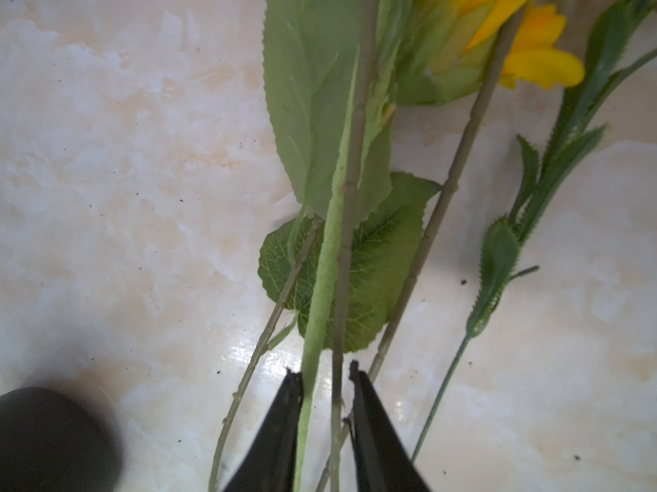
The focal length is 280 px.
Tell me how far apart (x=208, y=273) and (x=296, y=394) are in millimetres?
96

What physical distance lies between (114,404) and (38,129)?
0.166 meters

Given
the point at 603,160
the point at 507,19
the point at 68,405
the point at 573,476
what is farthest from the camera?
the point at 68,405

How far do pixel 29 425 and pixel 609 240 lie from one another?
31.2 cm

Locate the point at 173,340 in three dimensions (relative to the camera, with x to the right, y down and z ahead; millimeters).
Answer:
(-94, 53, 167)

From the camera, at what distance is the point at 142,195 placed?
155mm

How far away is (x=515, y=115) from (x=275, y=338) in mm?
158

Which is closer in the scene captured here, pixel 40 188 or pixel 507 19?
pixel 507 19

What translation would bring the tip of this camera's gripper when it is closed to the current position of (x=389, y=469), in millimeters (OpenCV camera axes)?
(14, -3, -36)

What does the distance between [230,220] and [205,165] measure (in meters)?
0.031

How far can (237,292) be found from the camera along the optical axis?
0.157m

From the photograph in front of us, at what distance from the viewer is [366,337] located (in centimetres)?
10.3

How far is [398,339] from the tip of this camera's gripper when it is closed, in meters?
0.064

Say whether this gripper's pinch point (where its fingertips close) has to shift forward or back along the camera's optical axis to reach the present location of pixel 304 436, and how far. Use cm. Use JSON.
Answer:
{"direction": "forward", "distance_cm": 3.4}

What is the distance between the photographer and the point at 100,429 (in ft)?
0.607

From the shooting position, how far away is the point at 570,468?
0.148m

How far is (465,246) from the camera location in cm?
13.6

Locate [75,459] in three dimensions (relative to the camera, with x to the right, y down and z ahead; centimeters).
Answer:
(-14.6, 11.5, 16.1)

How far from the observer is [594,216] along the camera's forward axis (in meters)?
0.127

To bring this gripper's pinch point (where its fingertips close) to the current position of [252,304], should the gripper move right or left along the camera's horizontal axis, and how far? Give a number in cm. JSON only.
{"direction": "left", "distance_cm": 4.2}

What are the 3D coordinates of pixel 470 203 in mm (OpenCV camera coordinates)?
(68, -19, 132)

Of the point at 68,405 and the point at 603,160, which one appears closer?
the point at 603,160

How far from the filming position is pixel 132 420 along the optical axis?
181 mm

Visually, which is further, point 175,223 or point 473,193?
point 175,223

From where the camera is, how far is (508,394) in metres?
0.146

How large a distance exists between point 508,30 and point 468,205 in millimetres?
71

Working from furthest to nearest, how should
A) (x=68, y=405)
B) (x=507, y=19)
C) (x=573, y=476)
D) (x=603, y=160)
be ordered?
(x=68, y=405)
(x=573, y=476)
(x=603, y=160)
(x=507, y=19)
